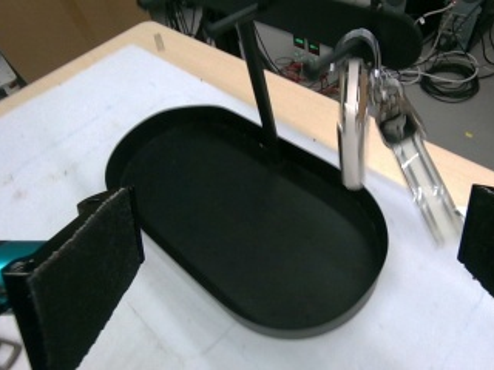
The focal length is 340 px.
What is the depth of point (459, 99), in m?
1.277
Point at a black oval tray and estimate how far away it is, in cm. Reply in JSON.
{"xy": [274, 235], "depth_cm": 29.9}
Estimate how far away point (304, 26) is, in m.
0.174
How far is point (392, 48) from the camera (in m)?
0.145
